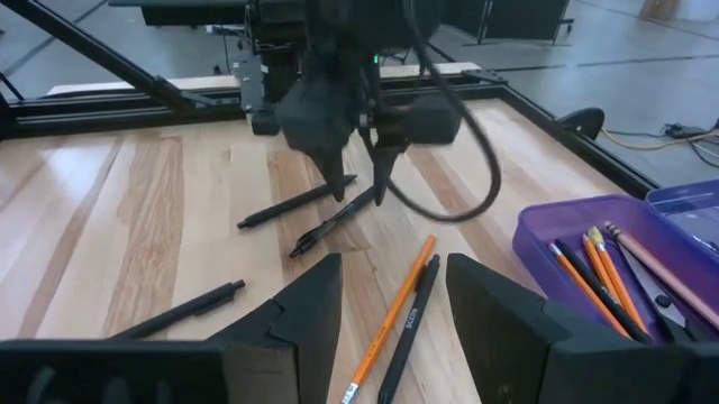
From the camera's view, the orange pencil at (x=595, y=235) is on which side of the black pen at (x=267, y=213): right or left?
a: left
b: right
b
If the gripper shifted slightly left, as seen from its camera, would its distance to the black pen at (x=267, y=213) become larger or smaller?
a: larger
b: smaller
b
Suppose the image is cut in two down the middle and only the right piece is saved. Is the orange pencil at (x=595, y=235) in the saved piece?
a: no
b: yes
b
